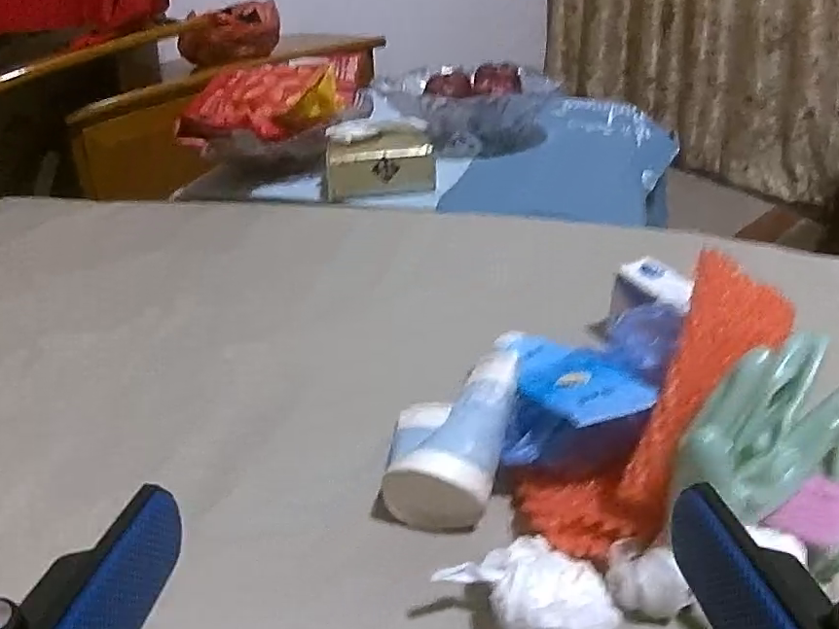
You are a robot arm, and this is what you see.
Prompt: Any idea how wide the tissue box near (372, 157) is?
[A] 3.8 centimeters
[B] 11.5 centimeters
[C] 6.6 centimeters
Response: B

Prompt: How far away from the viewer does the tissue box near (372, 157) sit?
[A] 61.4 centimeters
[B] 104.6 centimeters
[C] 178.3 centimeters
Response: A

